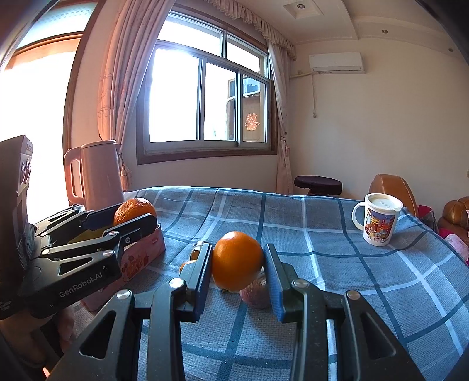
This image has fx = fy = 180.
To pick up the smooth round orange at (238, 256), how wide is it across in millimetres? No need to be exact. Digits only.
31

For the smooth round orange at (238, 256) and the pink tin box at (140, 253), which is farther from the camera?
pink tin box

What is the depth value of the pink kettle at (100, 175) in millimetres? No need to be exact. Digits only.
388

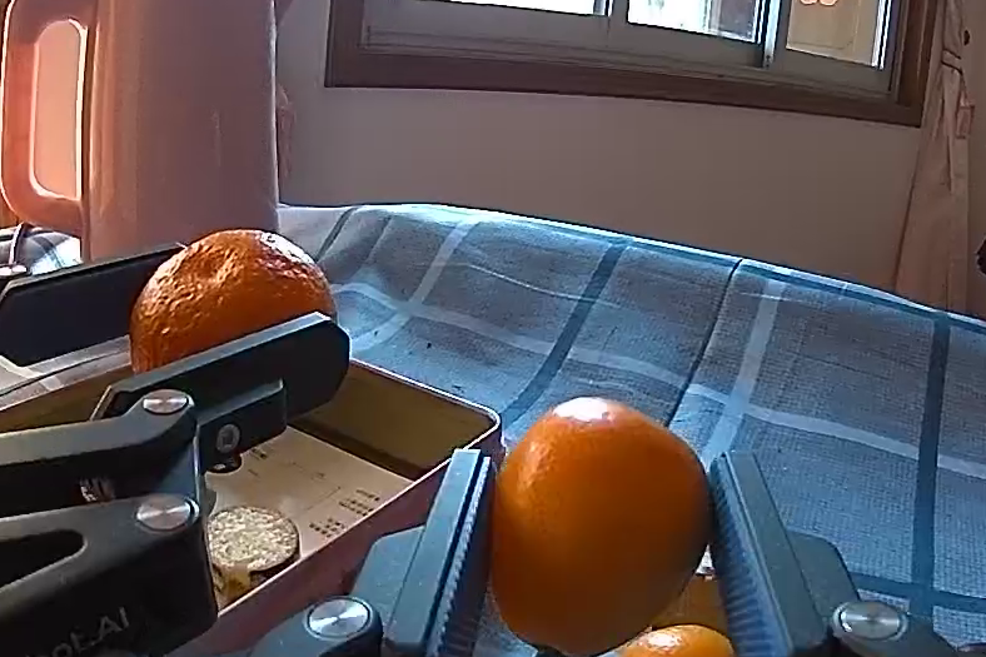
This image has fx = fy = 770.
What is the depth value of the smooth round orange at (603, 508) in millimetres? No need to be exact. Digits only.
102

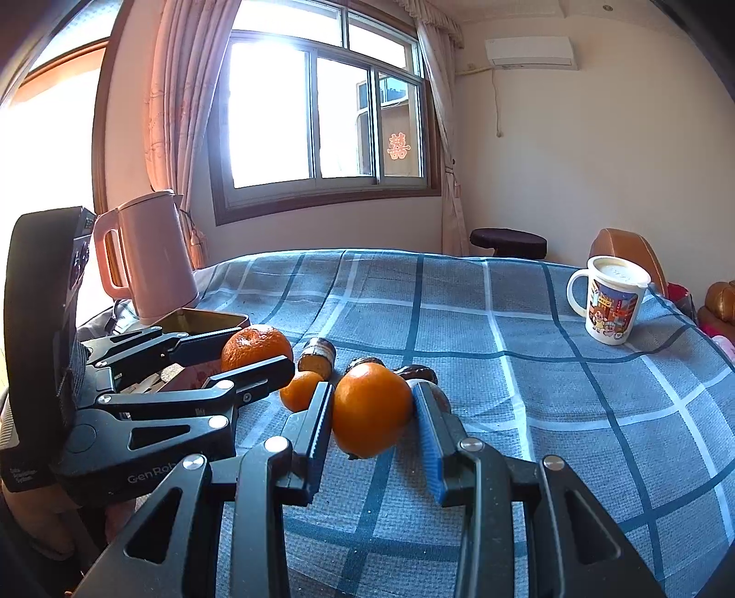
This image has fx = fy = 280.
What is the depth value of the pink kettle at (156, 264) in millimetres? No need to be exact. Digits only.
379

